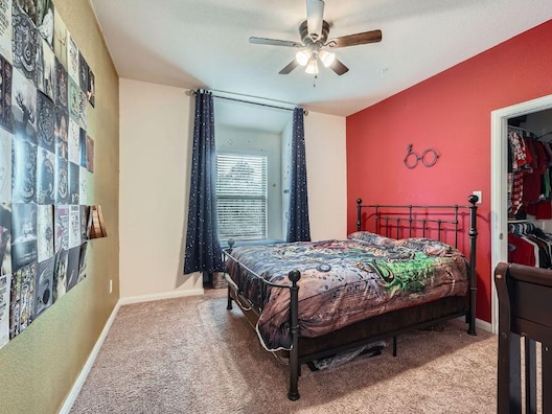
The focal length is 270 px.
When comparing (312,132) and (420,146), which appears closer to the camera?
(420,146)

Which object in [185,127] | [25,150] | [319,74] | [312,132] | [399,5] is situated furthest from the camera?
[312,132]

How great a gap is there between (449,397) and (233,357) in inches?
59.8

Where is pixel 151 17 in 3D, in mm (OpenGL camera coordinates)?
(-1011, 1556, -2282)

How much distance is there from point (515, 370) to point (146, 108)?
4017 mm

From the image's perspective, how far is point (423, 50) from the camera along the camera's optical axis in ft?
8.34

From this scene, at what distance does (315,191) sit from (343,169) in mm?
678

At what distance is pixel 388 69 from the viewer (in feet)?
9.61

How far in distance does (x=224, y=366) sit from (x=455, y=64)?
3.65 meters

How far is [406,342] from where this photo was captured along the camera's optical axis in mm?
2327

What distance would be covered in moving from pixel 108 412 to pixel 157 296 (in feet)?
6.47

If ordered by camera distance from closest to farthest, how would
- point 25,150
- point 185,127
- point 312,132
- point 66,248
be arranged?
point 25,150
point 66,248
point 185,127
point 312,132

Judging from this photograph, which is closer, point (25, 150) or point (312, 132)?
point (25, 150)

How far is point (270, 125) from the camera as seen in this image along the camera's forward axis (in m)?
4.61

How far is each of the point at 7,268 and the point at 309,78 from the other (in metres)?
3.13

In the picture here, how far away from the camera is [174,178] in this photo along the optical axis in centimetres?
369

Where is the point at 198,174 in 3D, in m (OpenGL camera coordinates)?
(-1.00, 0.43, -3.64)

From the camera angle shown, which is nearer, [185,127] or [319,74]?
[319,74]

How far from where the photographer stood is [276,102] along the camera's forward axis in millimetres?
4033

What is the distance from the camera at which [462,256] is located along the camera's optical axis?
248cm

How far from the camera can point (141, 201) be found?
3541 mm

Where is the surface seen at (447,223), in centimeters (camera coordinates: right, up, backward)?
(194, -18, -292)

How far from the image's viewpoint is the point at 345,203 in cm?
463
